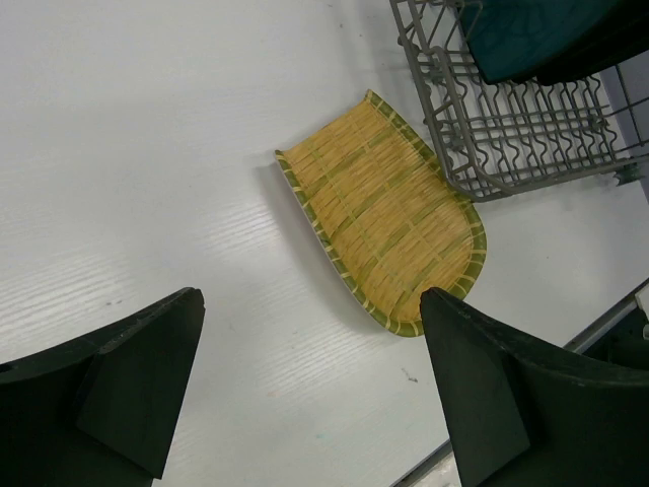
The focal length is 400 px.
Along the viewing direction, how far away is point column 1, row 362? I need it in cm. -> 24.6 centimetres
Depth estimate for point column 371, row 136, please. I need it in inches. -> 14.6 inches
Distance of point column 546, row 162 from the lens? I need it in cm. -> 51.4 centimetres
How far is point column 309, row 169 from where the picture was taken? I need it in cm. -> 33.6 centimetres
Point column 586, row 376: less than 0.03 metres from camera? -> No
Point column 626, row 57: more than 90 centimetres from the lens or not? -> No
